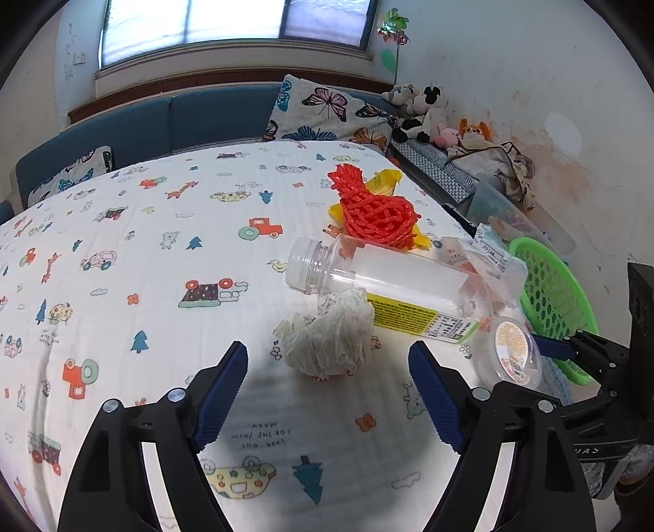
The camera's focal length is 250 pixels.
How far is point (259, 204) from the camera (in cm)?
27.8
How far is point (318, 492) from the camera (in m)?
0.108
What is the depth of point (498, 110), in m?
0.740
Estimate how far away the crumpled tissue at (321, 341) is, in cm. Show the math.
Physical size ≈ 5.3 cm
Opposite edges: (285, 357), (374, 319)
Size in pixels = √((374 - 285)² + (357 - 319)²) = 97 px
Distance from the camera = focal length × physical size / size in pixels = 250 × 5.3 / 97 = 13.7 cm
